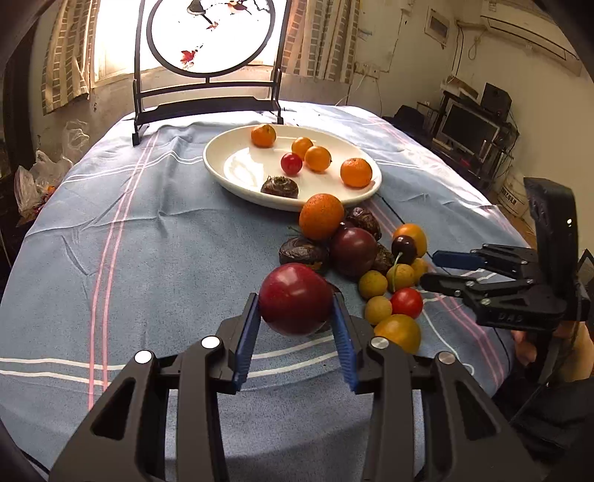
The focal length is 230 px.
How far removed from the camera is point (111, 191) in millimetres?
242

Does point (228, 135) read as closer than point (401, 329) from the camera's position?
No

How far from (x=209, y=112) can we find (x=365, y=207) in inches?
17.14

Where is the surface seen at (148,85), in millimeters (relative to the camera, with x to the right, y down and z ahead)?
(-745, -808, 775)

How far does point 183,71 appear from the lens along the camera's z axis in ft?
1.17

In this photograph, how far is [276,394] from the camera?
124mm

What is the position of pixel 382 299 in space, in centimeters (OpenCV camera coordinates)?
(6.9, 4.4, 16.8)

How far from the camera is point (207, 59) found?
36.6 cm

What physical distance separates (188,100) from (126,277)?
467 mm

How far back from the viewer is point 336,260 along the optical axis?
0.19 metres

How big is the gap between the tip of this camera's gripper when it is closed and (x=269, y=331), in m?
0.04

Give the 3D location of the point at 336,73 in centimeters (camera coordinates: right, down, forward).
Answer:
(22.0, -88.7, 93.6)

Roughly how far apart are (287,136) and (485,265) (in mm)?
375

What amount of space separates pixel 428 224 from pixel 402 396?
300 millimetres

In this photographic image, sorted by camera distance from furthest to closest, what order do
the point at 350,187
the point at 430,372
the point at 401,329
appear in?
the point at 350,187, the point at 401,329, the point at 430,372

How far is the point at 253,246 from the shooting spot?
8.50 inches

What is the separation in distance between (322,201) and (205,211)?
13.0 centimetres

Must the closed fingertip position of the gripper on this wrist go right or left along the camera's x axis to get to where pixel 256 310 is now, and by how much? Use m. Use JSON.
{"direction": "left", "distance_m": 0.018}

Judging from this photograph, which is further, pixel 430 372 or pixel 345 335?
pixel 345 335

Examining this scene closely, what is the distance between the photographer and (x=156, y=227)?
0.21 m

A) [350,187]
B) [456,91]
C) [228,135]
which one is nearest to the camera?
[350,187]

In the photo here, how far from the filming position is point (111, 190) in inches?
9.57

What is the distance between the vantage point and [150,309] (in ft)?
0.49

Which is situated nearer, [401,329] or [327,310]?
[327,310]

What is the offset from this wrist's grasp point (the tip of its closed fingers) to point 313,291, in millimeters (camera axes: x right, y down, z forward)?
(9, -12, -24)

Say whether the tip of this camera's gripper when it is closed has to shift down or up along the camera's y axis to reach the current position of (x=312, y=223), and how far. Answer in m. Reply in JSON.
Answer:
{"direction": "up", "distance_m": 0.051}

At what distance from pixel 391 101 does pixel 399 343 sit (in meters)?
1.66
